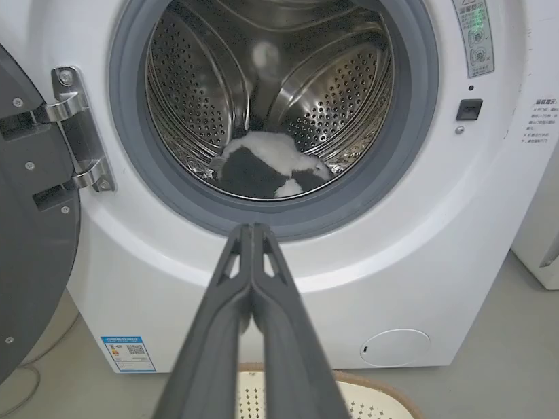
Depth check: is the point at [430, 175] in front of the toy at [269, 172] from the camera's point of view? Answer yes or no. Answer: yes
